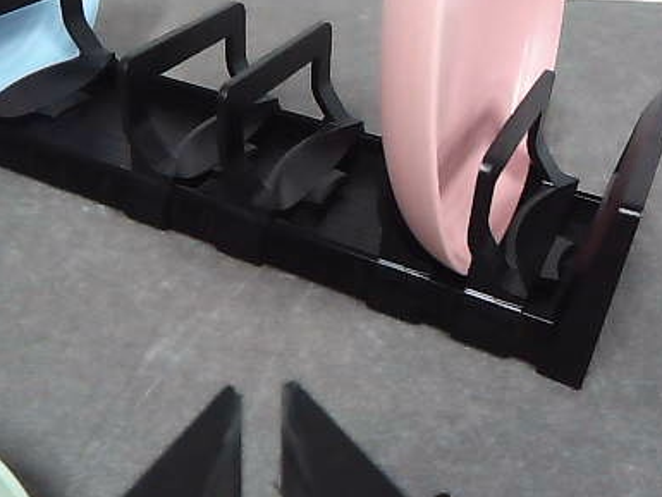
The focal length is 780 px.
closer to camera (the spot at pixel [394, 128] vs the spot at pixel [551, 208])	spot at pixel [394, 128]
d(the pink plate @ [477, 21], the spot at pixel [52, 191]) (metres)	0.219
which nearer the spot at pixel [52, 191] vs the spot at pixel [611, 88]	spot at pixel [52, 191]
